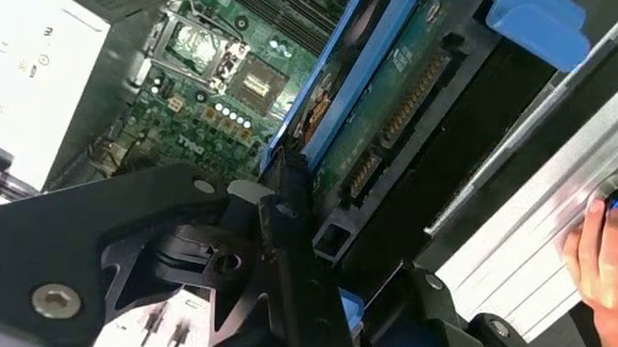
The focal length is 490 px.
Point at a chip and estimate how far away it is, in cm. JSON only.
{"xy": [258, 83], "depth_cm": 42.8}
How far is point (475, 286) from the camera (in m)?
0.566
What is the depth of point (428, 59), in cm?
10.4
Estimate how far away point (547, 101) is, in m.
0.281
